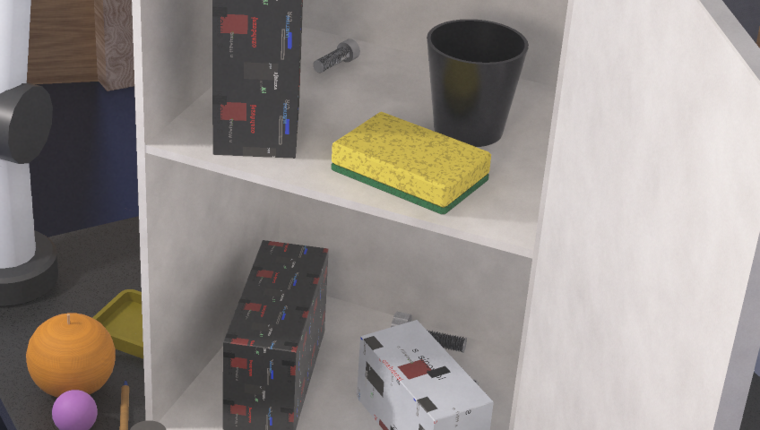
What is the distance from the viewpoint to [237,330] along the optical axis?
4.281 feet

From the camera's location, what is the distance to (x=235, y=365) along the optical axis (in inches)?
51.26

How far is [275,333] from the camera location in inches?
51.33

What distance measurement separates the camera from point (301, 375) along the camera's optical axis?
4.399 ft

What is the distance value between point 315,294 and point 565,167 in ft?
1.36

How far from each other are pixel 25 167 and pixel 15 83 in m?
0.09

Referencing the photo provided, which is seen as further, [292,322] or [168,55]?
[292,322]

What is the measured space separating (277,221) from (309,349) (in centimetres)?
17.5

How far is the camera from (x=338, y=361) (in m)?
1.44

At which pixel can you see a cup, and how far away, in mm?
[474,86], 1170 mm

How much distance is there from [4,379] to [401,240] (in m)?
0.40

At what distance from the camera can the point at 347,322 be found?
149.2 cm

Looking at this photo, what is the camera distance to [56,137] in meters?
3.56

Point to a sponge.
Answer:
(411,162)

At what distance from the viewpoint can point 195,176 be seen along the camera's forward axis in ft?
4.22

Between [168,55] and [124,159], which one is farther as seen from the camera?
[124,159]

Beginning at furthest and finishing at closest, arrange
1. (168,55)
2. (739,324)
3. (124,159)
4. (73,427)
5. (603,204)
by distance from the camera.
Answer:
(124,159) > (73,427) > (168,55) > (603,204) > (739,324)

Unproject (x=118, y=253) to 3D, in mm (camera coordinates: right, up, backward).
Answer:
(-278, -41, -1582)

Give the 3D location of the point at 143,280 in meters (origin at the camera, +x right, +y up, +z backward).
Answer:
(-0.199, -0.056, -1.255)
